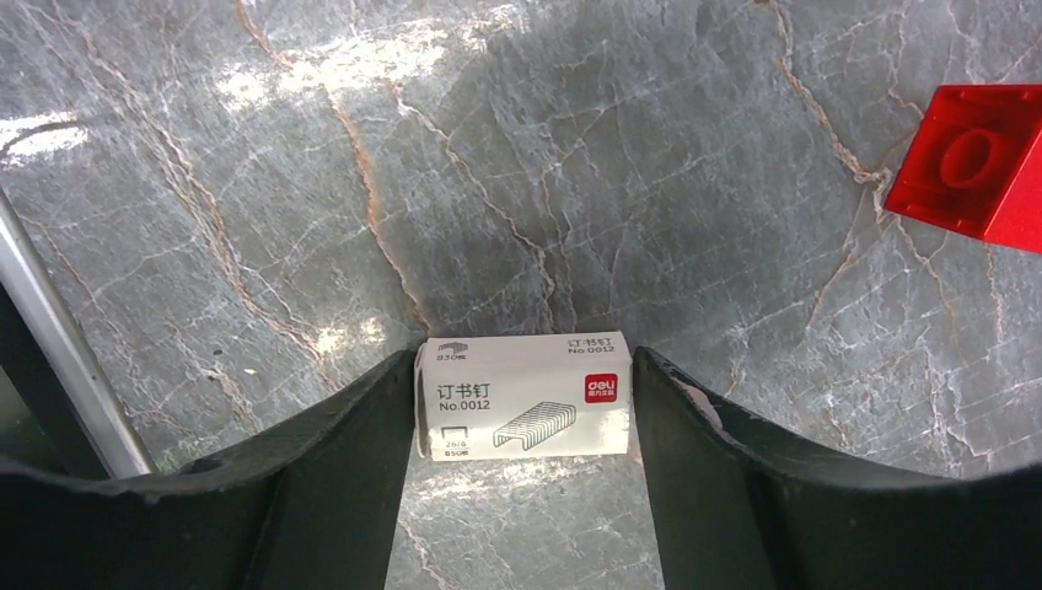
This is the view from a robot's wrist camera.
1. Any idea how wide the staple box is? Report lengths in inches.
1.3 in.
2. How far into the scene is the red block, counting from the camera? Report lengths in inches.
4.7 in.
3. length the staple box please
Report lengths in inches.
2.2 in.
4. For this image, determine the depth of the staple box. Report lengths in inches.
5.4 in.
